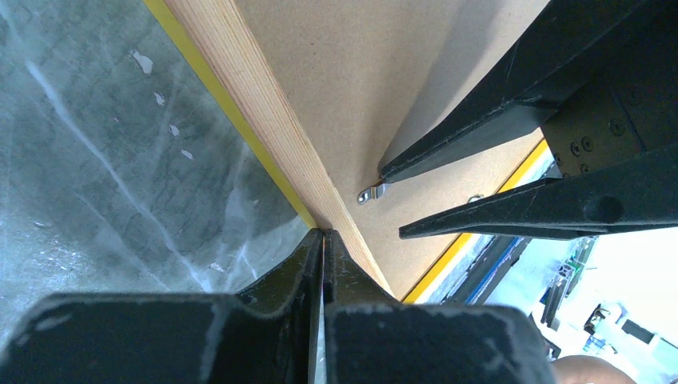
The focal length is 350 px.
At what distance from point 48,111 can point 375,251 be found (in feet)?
0.51

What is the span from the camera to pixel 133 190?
108mm

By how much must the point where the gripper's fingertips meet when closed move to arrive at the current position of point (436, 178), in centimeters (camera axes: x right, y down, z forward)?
(6.5, -2.7, 5.8)

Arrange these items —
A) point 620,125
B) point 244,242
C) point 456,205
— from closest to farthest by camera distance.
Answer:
point 620,125 → point 244,242 → point 456,205

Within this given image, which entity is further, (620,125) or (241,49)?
(620,125)

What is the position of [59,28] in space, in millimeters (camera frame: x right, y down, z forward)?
(-66, -39, 81)

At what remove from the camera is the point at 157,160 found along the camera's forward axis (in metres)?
0.11

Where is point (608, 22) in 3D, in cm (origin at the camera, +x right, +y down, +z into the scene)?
(7.0, -4.5, 8.9)

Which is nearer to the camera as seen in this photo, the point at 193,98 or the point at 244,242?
the point at 193,98

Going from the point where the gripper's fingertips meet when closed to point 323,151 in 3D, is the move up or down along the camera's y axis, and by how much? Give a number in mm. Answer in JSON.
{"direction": "up", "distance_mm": 34}

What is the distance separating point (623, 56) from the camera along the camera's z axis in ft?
0.34

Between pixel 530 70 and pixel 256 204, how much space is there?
109 mm

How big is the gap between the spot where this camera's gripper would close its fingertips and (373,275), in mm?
56

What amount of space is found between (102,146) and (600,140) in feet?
0.54

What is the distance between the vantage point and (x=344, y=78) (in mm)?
129

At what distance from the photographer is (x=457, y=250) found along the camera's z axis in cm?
26.0

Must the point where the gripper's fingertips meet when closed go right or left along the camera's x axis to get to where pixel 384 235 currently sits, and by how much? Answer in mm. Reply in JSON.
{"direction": "right", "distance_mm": 32}

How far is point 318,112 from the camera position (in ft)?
0.42

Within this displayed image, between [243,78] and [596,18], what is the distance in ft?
0.32

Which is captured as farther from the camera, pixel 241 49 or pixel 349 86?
pixel 349 86

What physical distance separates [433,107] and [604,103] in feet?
0.24

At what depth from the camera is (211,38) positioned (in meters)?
0.09

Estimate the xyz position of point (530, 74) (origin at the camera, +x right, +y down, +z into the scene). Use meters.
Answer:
(0.061, -0.038, 0.109)

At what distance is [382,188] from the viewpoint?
0.17m

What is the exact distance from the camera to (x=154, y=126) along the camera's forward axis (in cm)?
10.3

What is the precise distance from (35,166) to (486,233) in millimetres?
153

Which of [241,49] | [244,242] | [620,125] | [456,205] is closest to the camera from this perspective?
[241,49]
